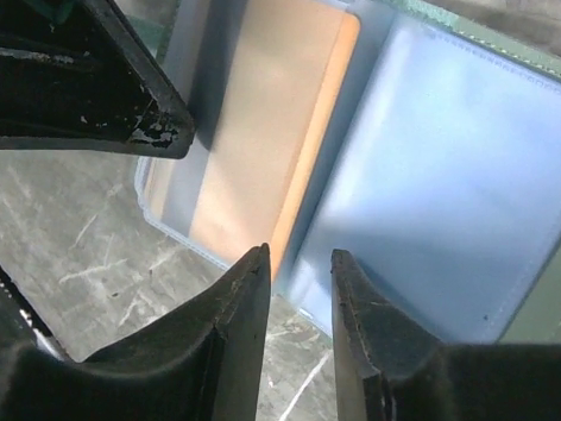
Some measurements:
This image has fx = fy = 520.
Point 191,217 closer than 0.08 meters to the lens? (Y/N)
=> N
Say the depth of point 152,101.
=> 0.146 meters
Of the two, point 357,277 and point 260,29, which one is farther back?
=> point 260,29
